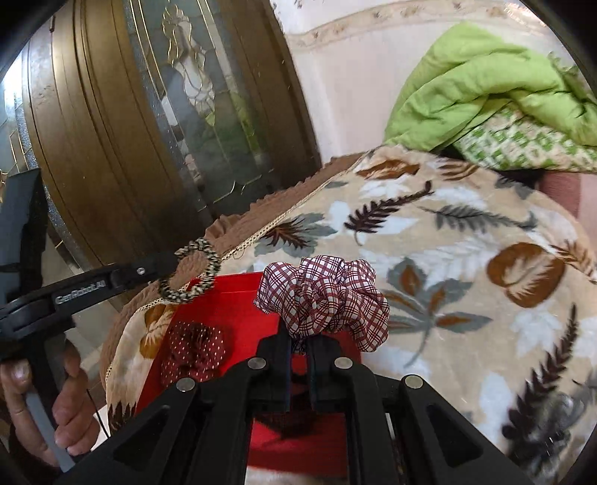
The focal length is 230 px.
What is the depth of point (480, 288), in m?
0.225
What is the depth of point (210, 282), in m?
0.169
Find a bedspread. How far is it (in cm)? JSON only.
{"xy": [466, 269], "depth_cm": 25.2}
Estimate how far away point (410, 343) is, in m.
0.212
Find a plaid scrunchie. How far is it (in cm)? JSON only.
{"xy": [325, 295], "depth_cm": 10.6}
